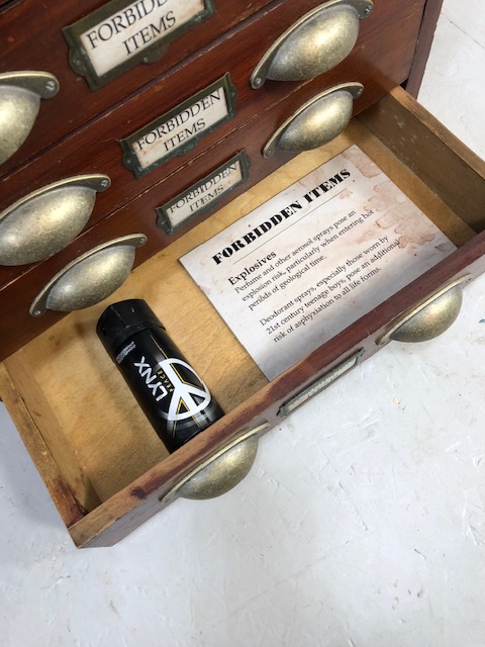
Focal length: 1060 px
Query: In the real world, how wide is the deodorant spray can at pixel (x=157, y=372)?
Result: 1.5 in.
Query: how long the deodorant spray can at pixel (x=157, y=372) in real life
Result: 3.8 in.
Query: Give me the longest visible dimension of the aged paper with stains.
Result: 6.1 in.
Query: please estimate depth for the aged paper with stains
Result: 28.9 in.
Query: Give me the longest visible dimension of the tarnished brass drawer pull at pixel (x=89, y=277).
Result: 3.3 in.
